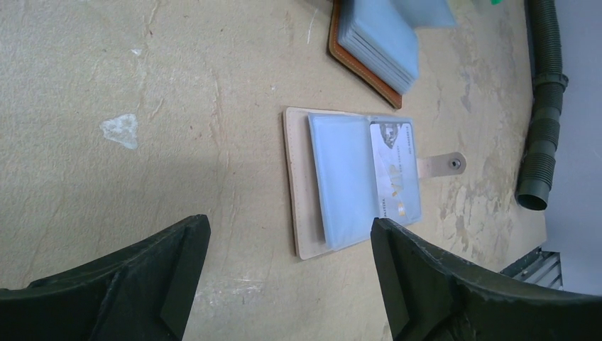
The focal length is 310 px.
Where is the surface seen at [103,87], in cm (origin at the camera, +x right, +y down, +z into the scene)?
(-9.7, -4.0, 14.6)

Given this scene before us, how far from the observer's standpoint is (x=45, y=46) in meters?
0.133

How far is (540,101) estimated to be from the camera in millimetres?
620

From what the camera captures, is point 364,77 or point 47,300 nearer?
point 47,300

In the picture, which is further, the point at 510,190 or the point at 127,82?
the point at 510,190

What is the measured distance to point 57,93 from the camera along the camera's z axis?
13.5 centimetres

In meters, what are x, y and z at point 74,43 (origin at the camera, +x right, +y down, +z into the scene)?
(-0.106, -0.059, 0.140)

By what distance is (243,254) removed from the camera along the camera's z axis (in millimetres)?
188

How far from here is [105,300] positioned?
7.1 centimetres

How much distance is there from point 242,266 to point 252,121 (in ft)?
0.300

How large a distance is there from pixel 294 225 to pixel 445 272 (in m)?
0.141

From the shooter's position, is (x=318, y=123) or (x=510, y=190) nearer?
(x=318, y=123)

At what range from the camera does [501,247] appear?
46.6 cm

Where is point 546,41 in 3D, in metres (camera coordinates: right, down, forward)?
(0.513, -0.276, 0.642)

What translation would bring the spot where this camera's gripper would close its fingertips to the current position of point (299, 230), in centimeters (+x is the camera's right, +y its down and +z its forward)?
(0.3, 1.6, 6.4)

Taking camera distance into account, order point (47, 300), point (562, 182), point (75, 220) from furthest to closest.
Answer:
1. point (562, 182)
2. point (75, 220)
3. point (47, 300)

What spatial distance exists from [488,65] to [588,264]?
1.589 ft

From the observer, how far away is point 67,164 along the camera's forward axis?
13.5 cm

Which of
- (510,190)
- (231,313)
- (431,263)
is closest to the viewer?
(431,263)

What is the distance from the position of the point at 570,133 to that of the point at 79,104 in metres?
0.838

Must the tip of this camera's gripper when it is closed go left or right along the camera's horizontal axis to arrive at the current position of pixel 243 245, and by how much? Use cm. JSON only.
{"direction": "left", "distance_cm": 3.1}

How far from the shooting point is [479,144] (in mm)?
439

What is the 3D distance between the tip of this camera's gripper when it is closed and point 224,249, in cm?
5.5

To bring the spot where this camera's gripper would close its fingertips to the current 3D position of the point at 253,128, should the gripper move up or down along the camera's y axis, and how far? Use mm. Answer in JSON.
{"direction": "up", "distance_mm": 53}

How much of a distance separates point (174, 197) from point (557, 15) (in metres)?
0.873

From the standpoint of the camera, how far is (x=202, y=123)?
0.176 metres

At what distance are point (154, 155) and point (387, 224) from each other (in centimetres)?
12.1
